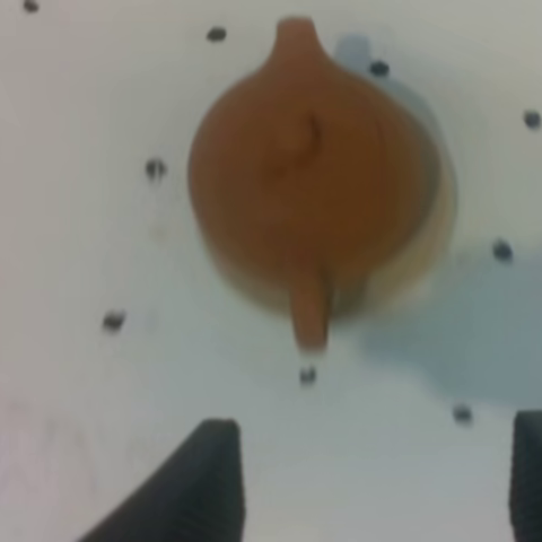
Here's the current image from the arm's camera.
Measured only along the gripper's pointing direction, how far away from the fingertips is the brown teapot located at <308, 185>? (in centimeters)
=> 12.3
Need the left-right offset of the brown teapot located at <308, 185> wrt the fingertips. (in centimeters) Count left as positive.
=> 1.6
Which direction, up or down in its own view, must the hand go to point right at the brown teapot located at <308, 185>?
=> up
